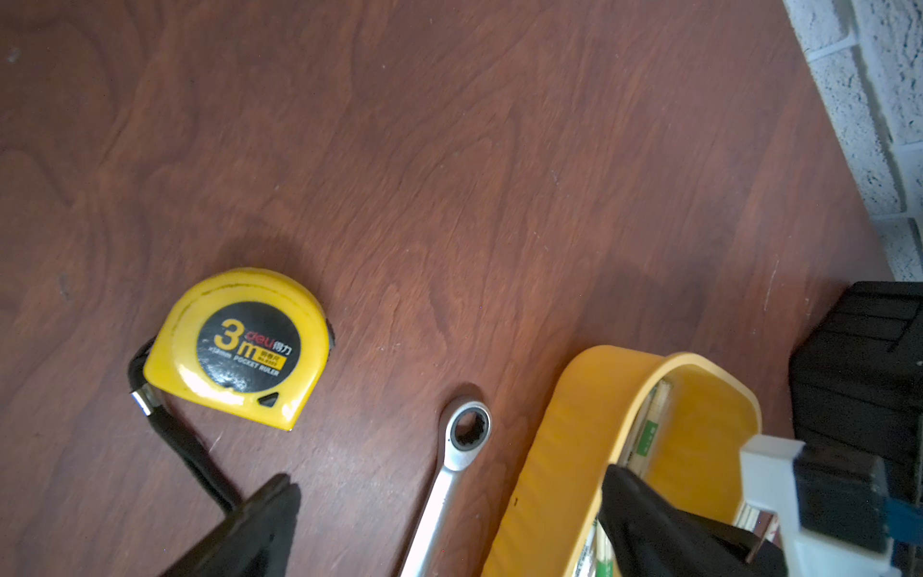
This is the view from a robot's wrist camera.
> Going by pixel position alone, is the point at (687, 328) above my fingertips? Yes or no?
yes
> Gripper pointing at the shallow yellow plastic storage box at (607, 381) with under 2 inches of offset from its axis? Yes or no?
no
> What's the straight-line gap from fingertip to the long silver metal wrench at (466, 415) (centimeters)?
about 11 centimeters
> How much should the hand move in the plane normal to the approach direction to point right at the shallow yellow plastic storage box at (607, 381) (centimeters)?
9 centimeters right, 5 centimeters down
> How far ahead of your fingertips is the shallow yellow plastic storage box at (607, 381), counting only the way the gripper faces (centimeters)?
about 9 centimeters
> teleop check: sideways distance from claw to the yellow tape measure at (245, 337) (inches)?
3 inches left
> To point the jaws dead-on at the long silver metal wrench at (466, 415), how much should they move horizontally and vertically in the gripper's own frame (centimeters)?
1 centimeter right, 7 centimeters down
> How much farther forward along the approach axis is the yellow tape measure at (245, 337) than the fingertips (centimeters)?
about 4 centimeters
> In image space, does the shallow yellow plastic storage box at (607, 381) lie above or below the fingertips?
above
